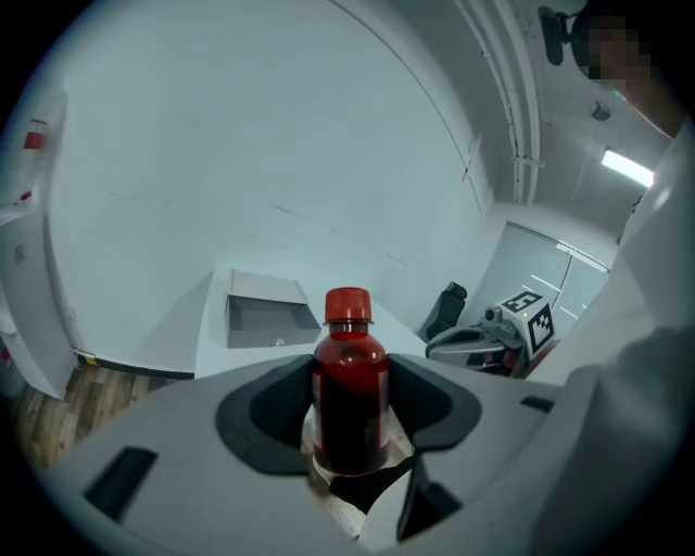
depth from camera for the surface at (482, 203)
No need to be exact. Say it as you would aloud. Answer: One hundred sixty-six centimetres
Using depth, how far is the surface at (439, 167) from the surface at (280, 235)? No need to be exact. Say it as you would aloud. Answer: One hundred sixteen centimetres
Farther one, the surface at (231, 247) or the surface at (281, 270)? Answer: The surface at (281, 270)
i need the depth for the surface at (387, 275)
No need to be exact. Say it as you would aloud. Answer: One hundred thirteen centimetres
farther from camera: the surface at (280, 235) than the surface at (439, 167)? (yes/no) Answer: No
Estimate the camera's range to the surface at (286, 198). No need to be exact. Say it as you would aloud. Answer: Fifty-seven centimetres
